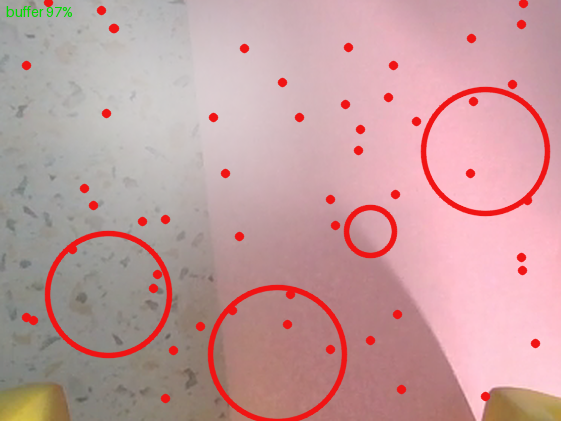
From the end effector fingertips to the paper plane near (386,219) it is 3.6 cm.
